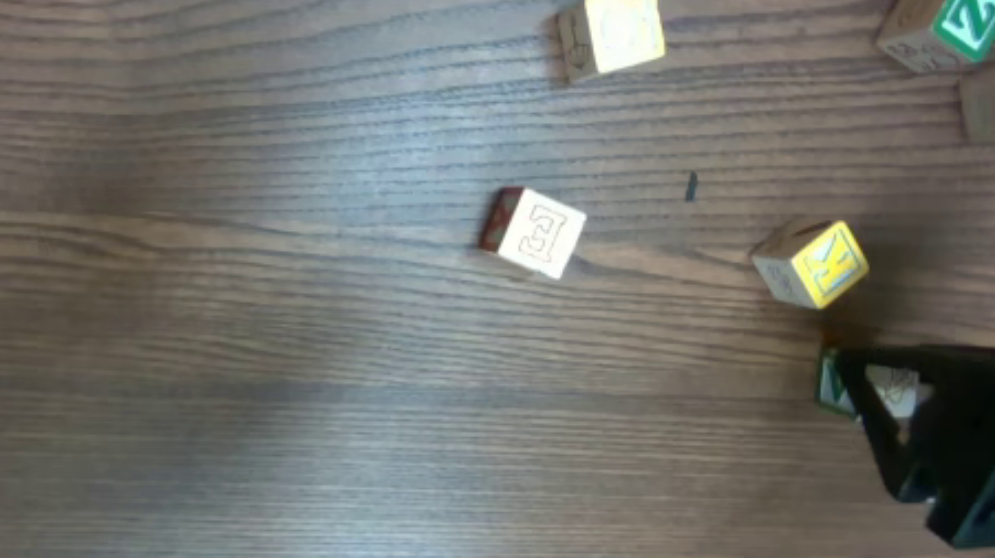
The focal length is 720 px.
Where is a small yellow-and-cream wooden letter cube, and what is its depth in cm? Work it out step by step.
Pixel: (614, 36)
Opposite edges: (564, 43), (657, 17)
Size in pixels = √((657 - 564)² + (43 - 17)²) = 97 px
True size ≈ 3.7 cm
Distance from the camera = focal length · true size / size in pixels = 720 · 3.7 / 97 = 27.5 cm
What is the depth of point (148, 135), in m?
0.30
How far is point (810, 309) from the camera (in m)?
0.36
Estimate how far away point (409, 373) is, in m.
0.34
